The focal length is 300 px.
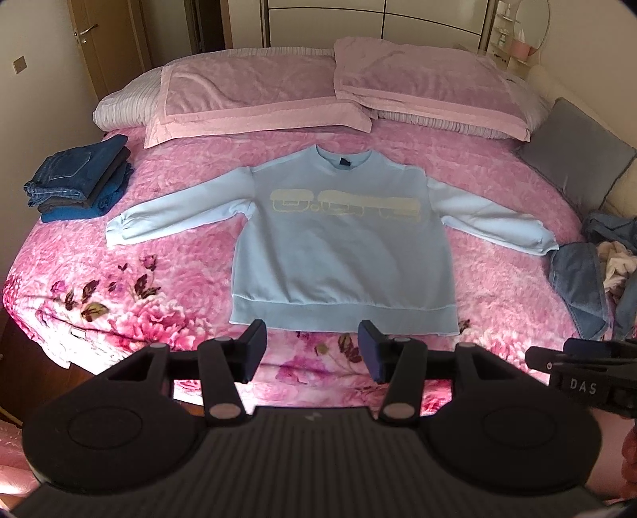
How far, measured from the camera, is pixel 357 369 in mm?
473

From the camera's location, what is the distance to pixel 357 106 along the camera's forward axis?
840mm

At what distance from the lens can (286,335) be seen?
1.650 feet

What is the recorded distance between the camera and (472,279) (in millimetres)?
574

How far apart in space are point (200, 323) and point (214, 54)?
112.5 cm

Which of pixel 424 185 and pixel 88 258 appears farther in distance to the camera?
pixel 424 185

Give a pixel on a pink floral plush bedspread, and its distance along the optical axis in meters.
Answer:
(498, 287), 0.562 meters

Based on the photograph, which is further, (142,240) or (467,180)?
(467,180)

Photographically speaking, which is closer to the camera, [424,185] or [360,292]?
[360,292]

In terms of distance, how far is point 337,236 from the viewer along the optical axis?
2.076 ft

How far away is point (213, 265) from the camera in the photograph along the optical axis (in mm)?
585

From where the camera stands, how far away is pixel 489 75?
0.824 meters

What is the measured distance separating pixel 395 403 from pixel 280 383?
0.453 metres

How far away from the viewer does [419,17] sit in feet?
5.123

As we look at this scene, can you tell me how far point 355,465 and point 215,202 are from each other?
2.351 ft

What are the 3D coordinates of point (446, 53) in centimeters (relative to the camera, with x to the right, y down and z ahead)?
(53.0, -79.8, 89.1)

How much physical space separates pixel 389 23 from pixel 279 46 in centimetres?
83.5

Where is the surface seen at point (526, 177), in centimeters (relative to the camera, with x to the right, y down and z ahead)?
(74.2, -27.1, 81.5)

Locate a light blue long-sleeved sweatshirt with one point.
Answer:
(342, 247)
